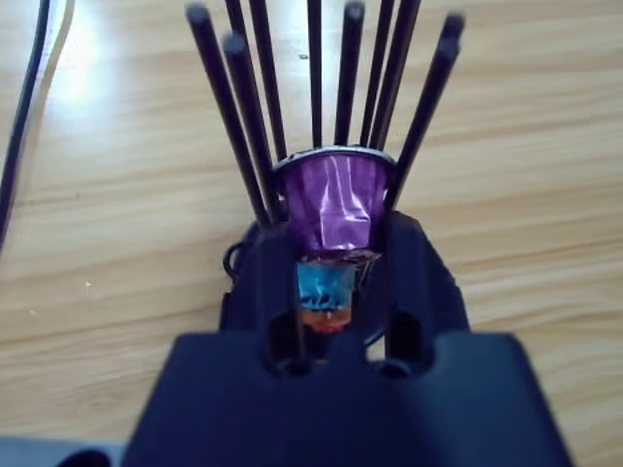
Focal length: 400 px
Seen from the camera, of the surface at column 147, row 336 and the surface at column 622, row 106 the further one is the surface at column 622, row 106.
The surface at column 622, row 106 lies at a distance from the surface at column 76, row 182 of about 420 mm.
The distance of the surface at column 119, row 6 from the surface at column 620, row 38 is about 439 mm.
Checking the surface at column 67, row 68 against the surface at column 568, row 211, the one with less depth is the surface at column 568, row 211.
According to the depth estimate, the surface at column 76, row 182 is 285 mm from the camera.
